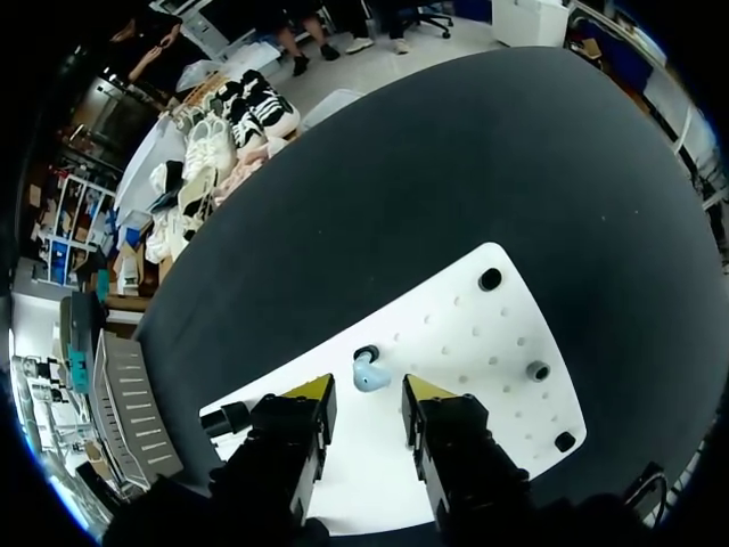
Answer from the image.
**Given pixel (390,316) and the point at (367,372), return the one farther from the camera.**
pixel (390,316)

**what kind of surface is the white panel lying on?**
it's lying on a dark, plain tabletop.

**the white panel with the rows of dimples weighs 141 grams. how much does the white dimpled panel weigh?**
141 grams

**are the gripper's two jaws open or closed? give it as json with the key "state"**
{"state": "open"}

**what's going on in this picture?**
a two-fingered gripper is held over a small light blue object on a white board, with a pile of shoes and some people's legs in the background.

